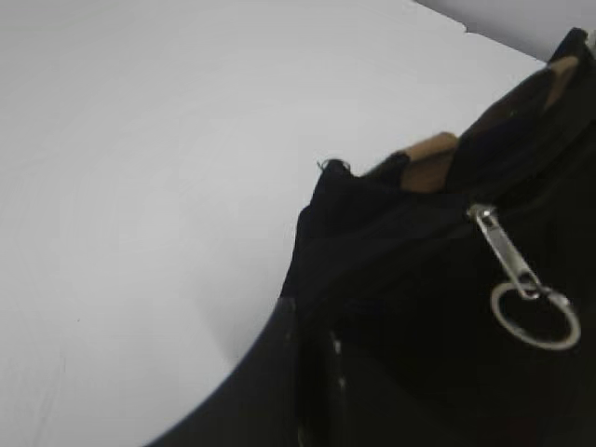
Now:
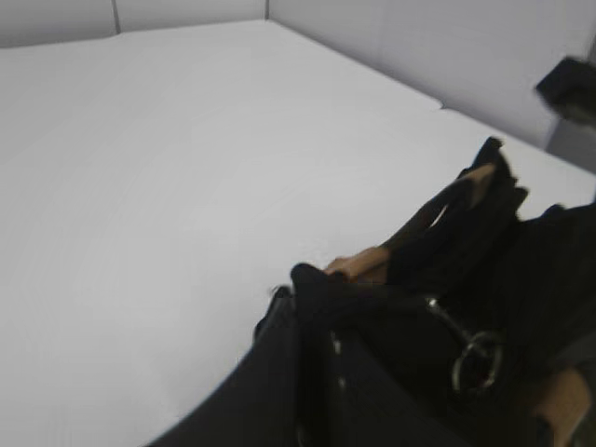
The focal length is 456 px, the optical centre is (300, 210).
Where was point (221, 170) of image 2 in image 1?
[218, 103]
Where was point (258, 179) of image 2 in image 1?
[259, 111]
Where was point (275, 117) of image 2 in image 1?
[275, 45]
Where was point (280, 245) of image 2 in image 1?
[287, 181]
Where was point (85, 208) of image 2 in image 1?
[68, 145]
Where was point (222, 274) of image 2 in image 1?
[223, 213]
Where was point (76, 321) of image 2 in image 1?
[64, 266]
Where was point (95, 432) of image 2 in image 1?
[89, 384]
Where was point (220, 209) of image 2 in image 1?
[218, 143]
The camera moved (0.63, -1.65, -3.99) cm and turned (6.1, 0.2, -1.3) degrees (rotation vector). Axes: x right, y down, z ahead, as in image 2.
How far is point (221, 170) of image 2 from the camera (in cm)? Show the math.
Match in image 1: (218, 103)
Lens distortion: small
Corrected for the turn = (218, 103) rotated by (-6.1, -0.2, 1.3) degrees = (220, 151)
Shift in y = 151 - 170 = -19 px
Pixels from centre = 151 - 210 = -59 px
Depth = (focal length * move down - pixels from centre * move ahead) / shift = (456 * (-1.65) - (-59) * (-3.99)) / (-19) = (-752.4 - 235.41) / (-19) = -987.81 / (-19) = 52.0 cm
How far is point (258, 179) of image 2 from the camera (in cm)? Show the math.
Match in image 1: (259, 111)
Lens distortion: small
Corrected for the turn = (259, 111) rotated by (-6.1, -0.2, 1.3) degrees = (260, 160)
Shift in y = 160 - 179 = -19 px
Pixels from centre = 160 - 210 = -50 px
Depth = (focal length * move down - pixels from centre * move ahead) / shift = (456 * (-1.65) - (-50) * (-3.99)) / (-19) = (-752.4 - 199.5) / (-19) = -951.9 / (-19) = 50.1 cm
